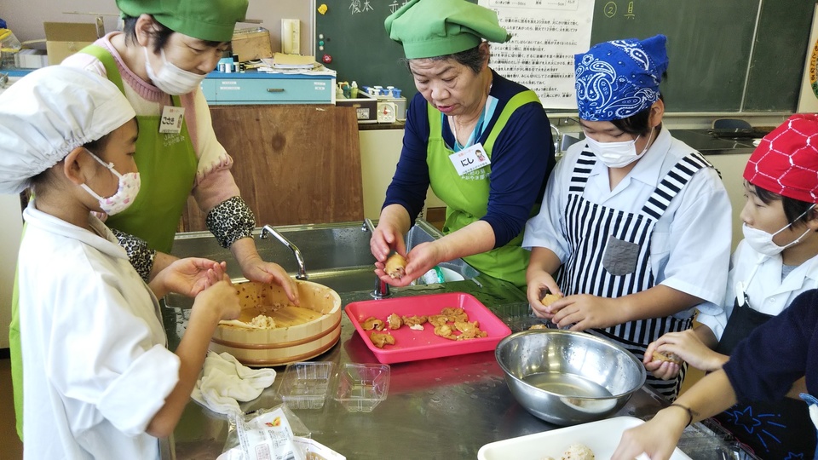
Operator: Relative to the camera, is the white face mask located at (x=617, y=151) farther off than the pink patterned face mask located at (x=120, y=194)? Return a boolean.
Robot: True
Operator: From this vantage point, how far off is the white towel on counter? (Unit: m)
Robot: 1.56 m.
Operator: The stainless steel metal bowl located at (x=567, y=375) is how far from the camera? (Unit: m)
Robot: 1.68 m.
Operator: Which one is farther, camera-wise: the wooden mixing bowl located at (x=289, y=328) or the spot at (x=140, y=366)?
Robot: The wooden mixing bowl located at (x=289, y=328).
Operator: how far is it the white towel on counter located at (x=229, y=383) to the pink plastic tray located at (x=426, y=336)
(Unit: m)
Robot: 0.45 m.
